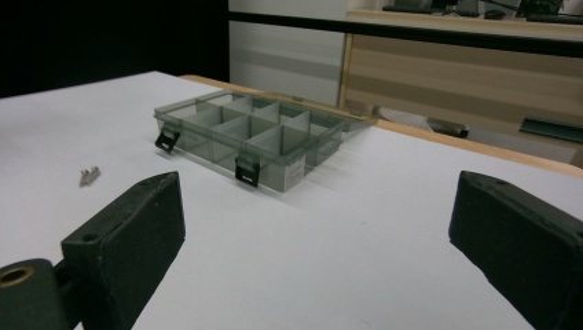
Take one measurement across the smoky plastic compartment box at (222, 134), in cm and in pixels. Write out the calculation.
Physical size ≈ 20.7 cm
Opposite edges: (159, 122), (331, 155)
Size in the image = √((331 − 159)² + (155 − 122)²) = 175 px
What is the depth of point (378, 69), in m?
1.388
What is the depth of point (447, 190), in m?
0.306
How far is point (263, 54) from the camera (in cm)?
166.2
